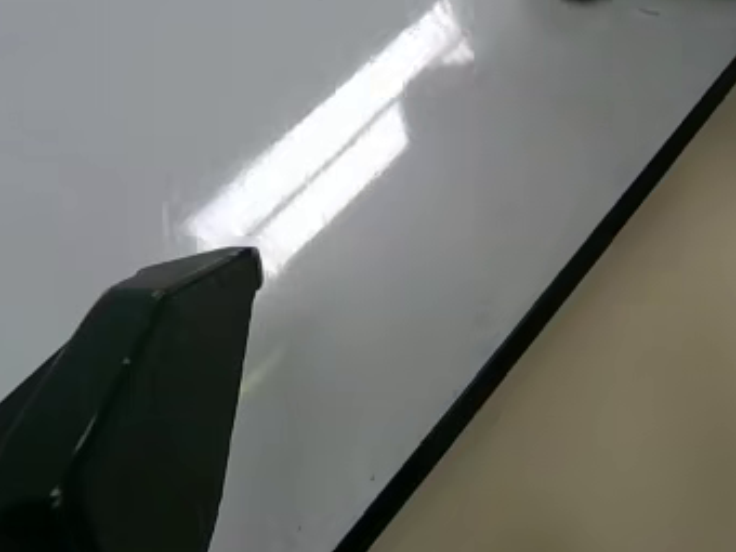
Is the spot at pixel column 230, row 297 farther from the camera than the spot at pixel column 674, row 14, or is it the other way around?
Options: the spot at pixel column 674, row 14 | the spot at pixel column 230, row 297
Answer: the spot at pixel column 674, row 14
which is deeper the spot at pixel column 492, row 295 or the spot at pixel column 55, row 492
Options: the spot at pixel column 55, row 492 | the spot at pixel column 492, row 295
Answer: the spot at pixel column 492, row 295
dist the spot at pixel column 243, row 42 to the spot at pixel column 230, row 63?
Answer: 0.6 centimeters
